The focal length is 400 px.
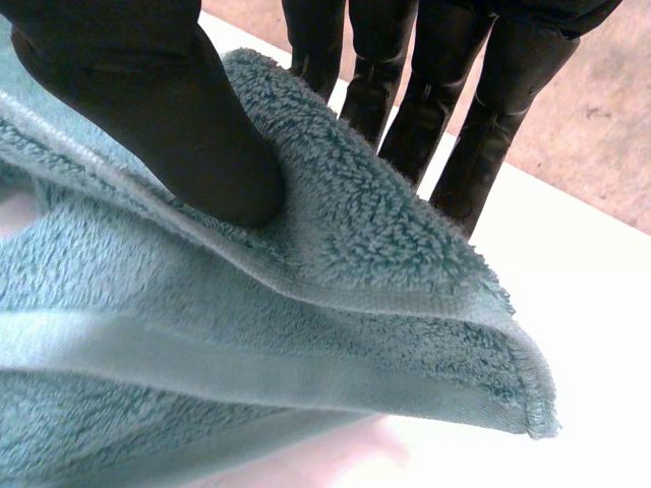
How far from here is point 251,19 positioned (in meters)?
0.634

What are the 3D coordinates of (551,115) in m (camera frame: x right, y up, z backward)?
(0.309, 0.168, -0.533)

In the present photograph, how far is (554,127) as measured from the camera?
538 mm

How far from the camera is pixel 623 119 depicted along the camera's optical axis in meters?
0.505

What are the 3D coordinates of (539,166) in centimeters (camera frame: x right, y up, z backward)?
(31.0, 10.6, -56.7)

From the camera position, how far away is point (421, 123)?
0.132 meters

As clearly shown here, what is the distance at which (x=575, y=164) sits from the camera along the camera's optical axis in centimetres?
54.8

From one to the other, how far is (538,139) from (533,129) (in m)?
0.016

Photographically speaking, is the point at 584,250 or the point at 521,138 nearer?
the point at 584,250

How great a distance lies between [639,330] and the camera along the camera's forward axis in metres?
0.322

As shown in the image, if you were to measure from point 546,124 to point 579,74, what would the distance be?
0.068m

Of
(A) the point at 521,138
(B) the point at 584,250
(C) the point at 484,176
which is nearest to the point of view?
(C) the point at 484,176

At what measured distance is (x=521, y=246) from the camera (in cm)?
38.6

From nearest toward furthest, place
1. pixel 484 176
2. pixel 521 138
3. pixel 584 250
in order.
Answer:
pixel 484 176, pixel 584 250, pixel 521 138

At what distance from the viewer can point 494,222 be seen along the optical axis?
0.422 meters

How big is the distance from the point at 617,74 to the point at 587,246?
8.91 inches

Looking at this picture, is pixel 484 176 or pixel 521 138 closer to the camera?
pixel 484 176

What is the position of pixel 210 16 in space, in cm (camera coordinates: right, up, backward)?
(-18.1, 36.3, -64.4)

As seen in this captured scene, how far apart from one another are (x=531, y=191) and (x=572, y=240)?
11.1cm

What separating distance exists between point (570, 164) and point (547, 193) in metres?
0.055

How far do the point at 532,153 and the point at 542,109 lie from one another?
6.0 centimetres

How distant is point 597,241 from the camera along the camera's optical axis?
1.520 ft
